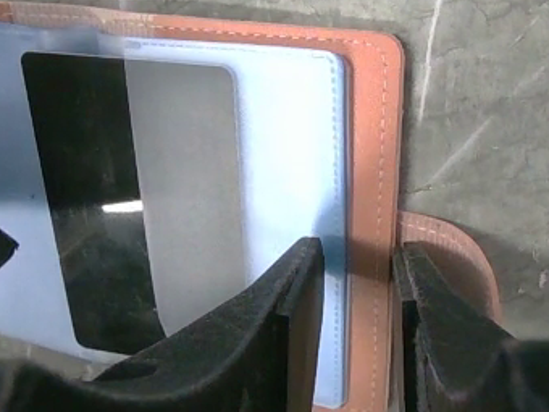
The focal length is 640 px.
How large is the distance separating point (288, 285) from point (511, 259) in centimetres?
5.6

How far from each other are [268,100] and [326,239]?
0.117 feet

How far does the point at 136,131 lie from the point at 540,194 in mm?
97

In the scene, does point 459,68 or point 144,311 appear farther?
point 144,311

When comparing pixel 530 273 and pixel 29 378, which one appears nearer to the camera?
pixel 29 378

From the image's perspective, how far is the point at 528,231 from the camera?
134mm

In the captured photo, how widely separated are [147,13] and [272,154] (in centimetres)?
4.5

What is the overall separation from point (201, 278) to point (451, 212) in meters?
0.069

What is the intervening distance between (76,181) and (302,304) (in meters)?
0.089

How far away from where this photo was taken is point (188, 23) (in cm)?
15.0

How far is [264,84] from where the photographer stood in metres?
0.144

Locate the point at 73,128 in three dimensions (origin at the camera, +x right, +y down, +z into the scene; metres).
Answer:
(-0.050, -0.020, 0.169)

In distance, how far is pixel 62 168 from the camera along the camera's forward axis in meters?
0.176

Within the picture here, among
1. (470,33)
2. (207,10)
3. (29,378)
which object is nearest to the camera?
(29,378)

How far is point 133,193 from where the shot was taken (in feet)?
0.555

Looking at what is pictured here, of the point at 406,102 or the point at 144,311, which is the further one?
the point at 144,311

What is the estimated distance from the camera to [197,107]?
6.00 inches

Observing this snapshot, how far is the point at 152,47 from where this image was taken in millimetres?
153

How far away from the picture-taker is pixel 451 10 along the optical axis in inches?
4.85

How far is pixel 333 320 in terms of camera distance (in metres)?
0.162

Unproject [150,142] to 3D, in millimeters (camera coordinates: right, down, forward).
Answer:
(-29, -16, 161)

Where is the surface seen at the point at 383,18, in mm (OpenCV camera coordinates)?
(23, -39, 130)

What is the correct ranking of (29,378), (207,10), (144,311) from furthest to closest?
(144,311) > (207,10) > (29,378)
